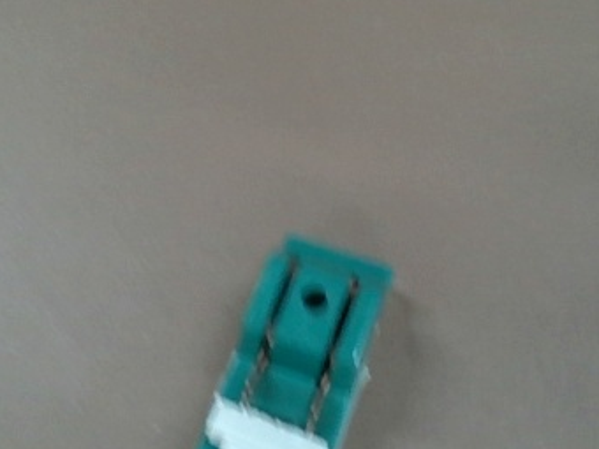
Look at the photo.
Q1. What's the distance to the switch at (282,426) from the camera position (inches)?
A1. 8.4

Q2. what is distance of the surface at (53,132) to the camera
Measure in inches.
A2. 12.4

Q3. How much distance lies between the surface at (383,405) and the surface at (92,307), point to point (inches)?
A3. 4.9

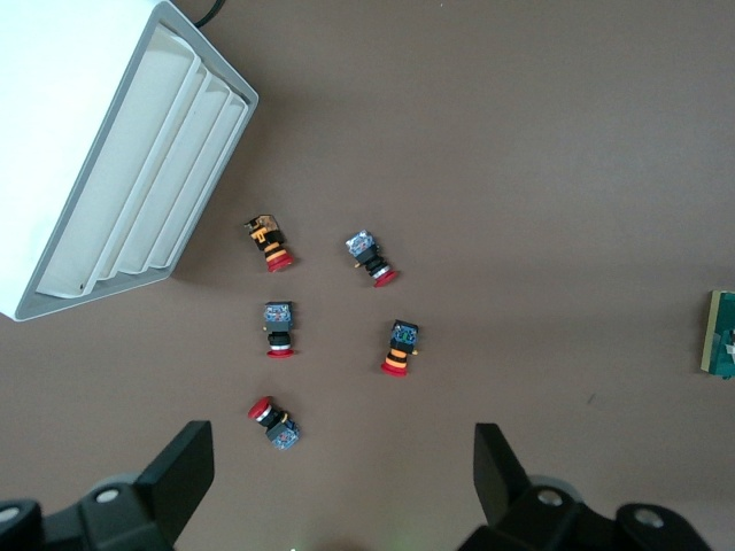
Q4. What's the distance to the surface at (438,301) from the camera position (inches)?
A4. 25.4

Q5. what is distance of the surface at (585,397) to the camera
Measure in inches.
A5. 26.3

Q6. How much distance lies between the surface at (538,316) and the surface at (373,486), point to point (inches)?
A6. 14.2

